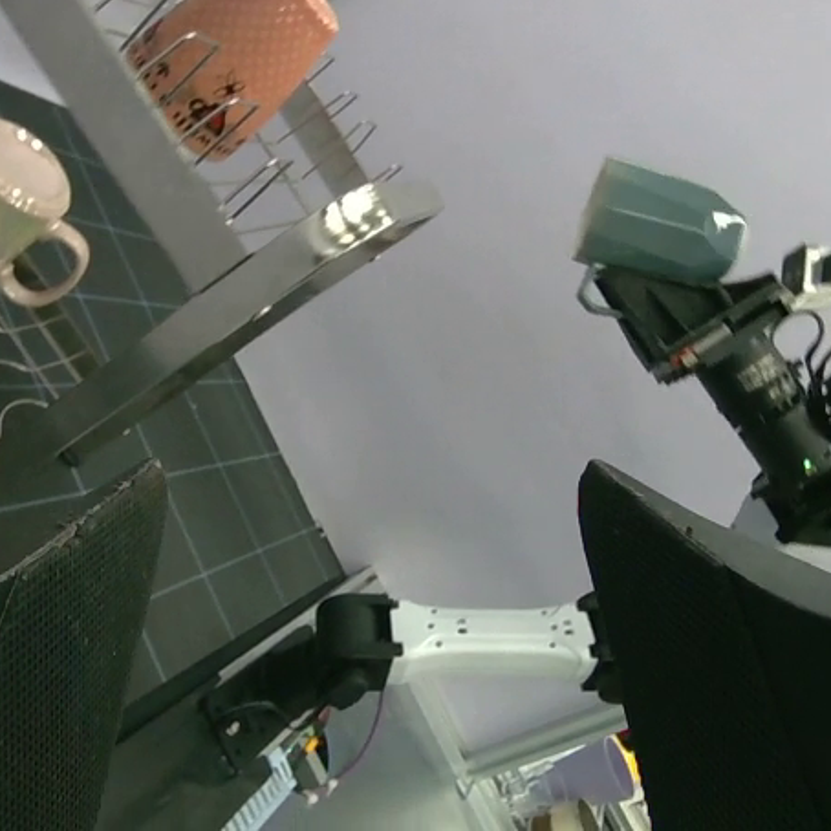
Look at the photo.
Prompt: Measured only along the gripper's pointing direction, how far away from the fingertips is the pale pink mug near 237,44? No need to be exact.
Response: ~0.24 metres.

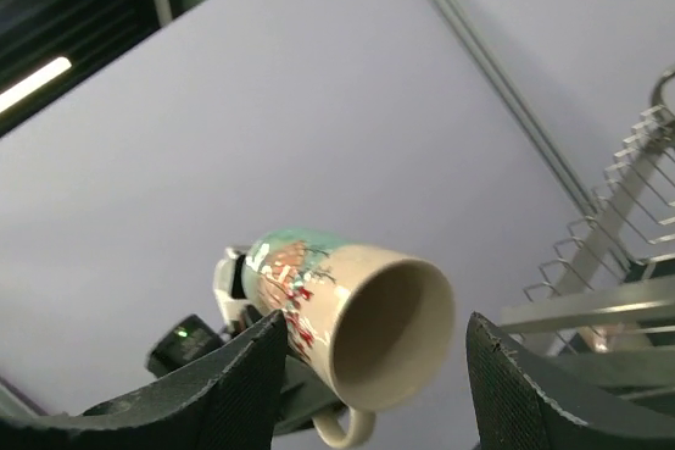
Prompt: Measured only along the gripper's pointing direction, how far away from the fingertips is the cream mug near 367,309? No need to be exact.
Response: ~0.10 metres.

